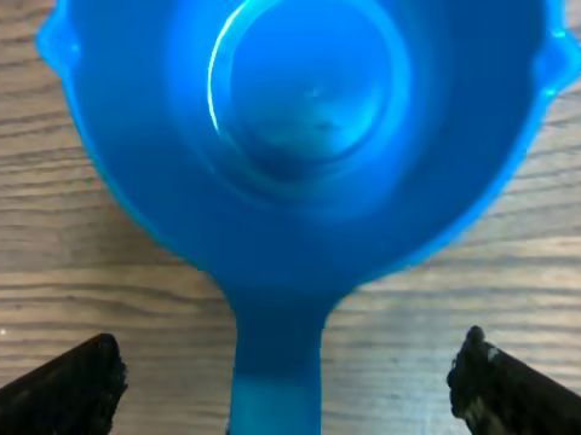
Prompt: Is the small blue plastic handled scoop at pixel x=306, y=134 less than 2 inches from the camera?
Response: No

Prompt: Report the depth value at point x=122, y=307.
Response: 5.5 inches

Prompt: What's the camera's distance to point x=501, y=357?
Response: 3.2 inches

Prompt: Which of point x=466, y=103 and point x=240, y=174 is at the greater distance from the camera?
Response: Point x=240, y=174

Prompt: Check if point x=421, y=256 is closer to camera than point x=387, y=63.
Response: Yes

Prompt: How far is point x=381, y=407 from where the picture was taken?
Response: 5.3 inches

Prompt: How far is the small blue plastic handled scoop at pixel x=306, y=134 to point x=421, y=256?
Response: 2.4 inches

